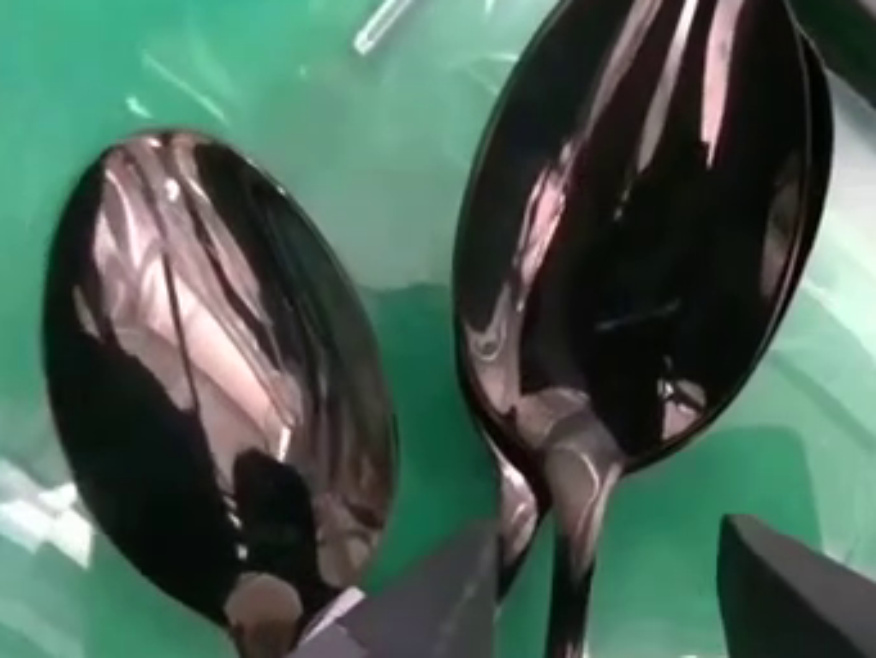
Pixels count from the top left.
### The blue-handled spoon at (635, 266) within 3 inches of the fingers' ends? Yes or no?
Yes

